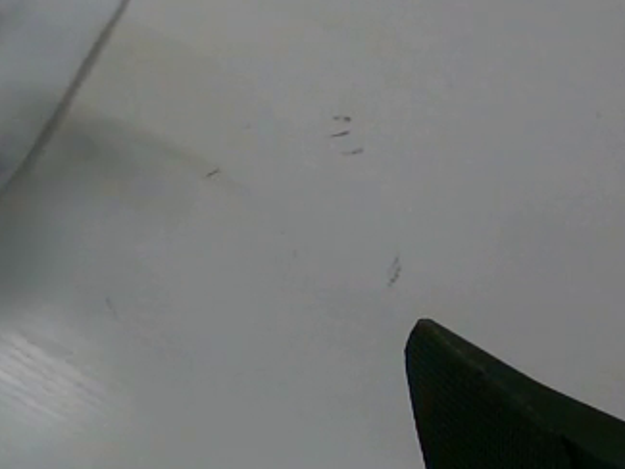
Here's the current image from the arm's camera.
[request] If you stretched a string from the spot at pixel [124, 47] straight to the spot at pixel [333, 298], how long would it be? Answer in a sentence.
[reply] Measured point to point, the spot at pixel [124, 47] and the spot at pixel [333, 298] are 0.199 m apart.
[request] What is the Euclidean distance between the spot at pixel [579, 2] and the spot at pixel [466, 458]? Answer in a sentence.
[reply] Measured point to point, the spot at pixel [579, 2] and the spot at pixel [466, 458] are 0.465 m apart.
[request] closer one? the spot at pixel [333, 298] / the spot at pixel [2, 466]
Answer in a sentence.
[reply] Out of the spot at pixel [333, 298] and the spot at pixel [2, 466], closest to the camera is the spot at pixel [2, 466].
[request] Is the spot at pixel [579, 2] further back in the scene than the spot at pixel [102, 343]?
[reply] Yes
[request] depth of the spot at pixel [256, 158]
Answer in a sentence.
[reply] The spot at pixel [256, 158] is at a depth of 0.442 m.
[request] Find which of the spot at pixel [124, 47] and the spot at pixel [466, 458] lies farther from the camera. Answer in a sentence.
[reply] In this photo, of the spot at pixel [124, 47] and the spot at pixel [466, 458], the more distant one is the spot at pixel [124, 47].
[request] I'd like to know the distance between the spot at pixel [102, 343] and the spot at pixel [2, 466]. Answer in a sentence.
[reply] Between the spot at pixel [102, 343] and the spot at pixel [2, 466], the distance is 0.079 m.
